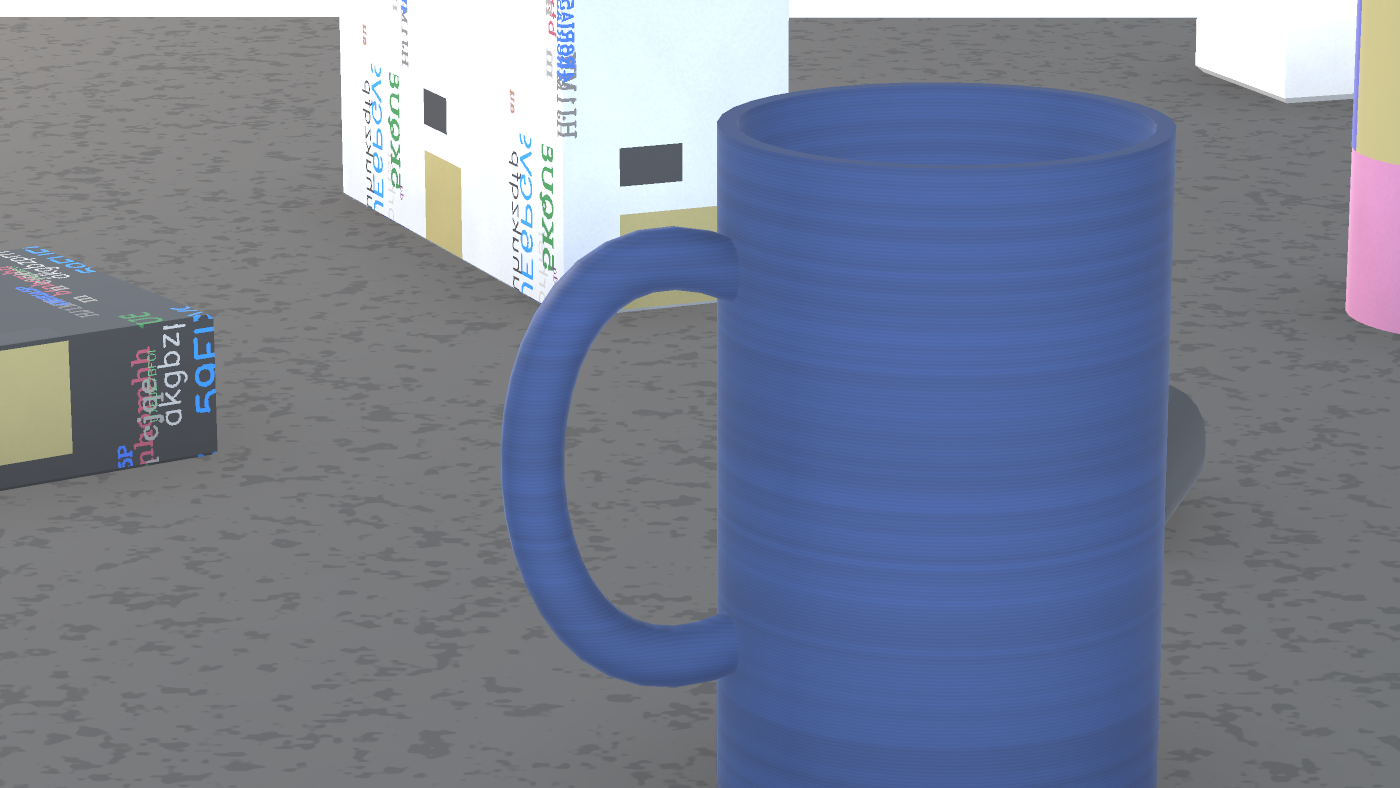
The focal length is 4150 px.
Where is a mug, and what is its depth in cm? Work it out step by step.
Position in the image: (902, 439)
Endpoints: (502, 425), (1166, 444)
Apparent size = sqrt((1166 - 502)^2 + (444 - 425)^2) = 664 px
True size: about 10.4 cm
Depth = focal length * true size / apparent size = 4150 * 10.4 / 664 = 65.0 cm
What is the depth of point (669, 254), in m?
0.636
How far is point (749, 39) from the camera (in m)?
0.990
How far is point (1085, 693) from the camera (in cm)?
64.3
